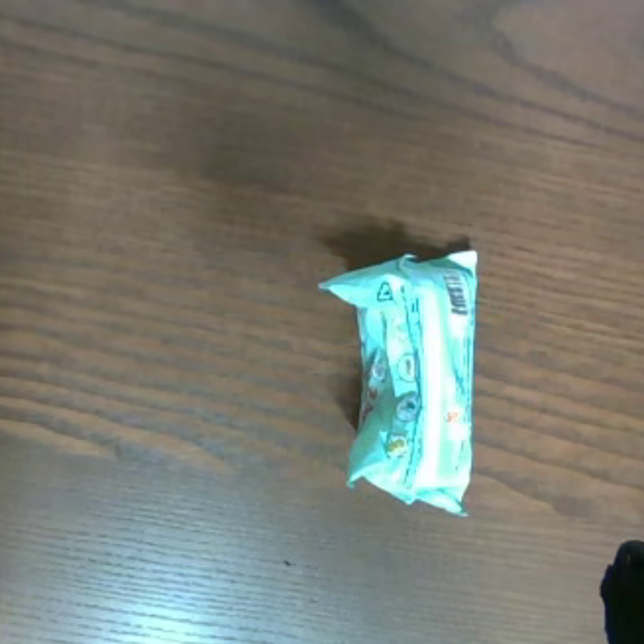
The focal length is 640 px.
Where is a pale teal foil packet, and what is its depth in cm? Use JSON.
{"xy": [411, 295], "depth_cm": 28.3}
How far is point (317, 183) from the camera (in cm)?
32.6
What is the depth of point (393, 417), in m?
0.281
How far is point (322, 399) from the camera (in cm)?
32.0
